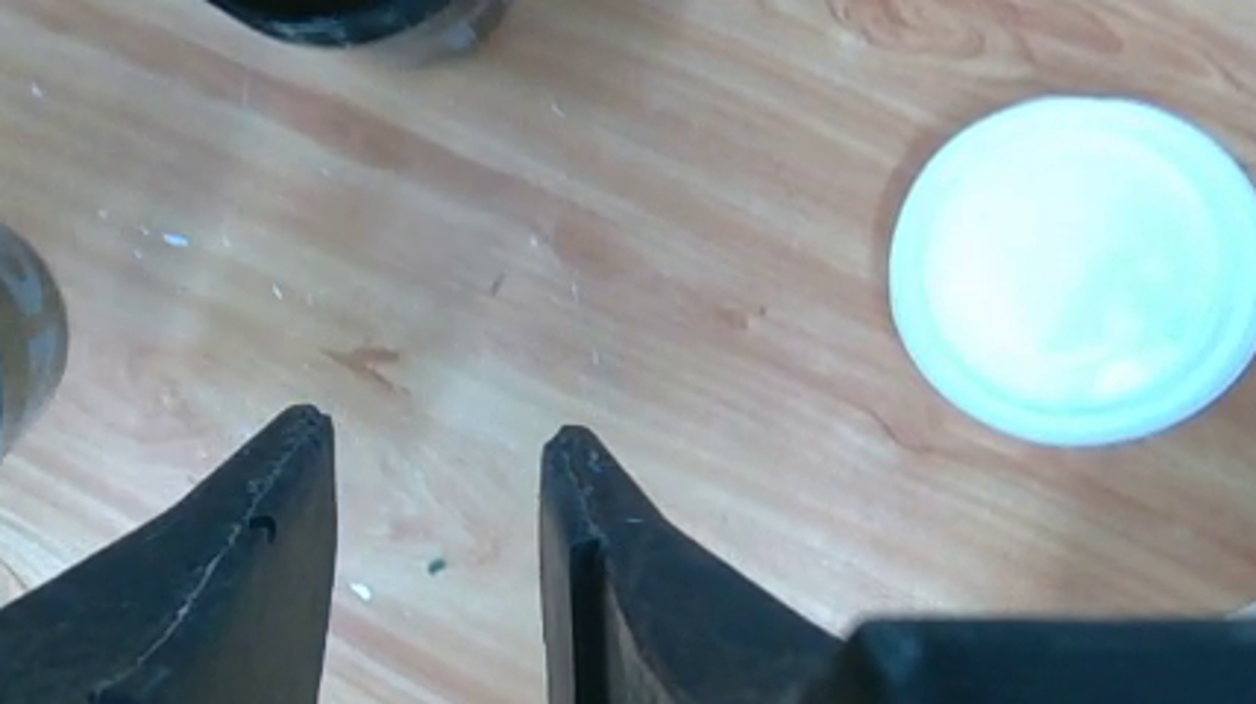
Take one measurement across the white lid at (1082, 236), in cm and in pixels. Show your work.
True size ≈ 9.2 cm
Opposite edges: (1082, 98), (1082, 444)
Size in the image = 444 - 98 = 346 px
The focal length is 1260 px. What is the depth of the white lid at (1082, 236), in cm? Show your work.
Depth = focal length × true size / size in the image = 1260 × 9.2 / 346 = 33.5 cm
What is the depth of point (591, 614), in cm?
9.0
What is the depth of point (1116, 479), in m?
0.35
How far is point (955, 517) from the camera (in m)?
0.36
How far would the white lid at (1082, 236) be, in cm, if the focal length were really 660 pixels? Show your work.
Depth = focal length × true size / size in the image = 660 × 9.2 / 346 = 17.5 cm
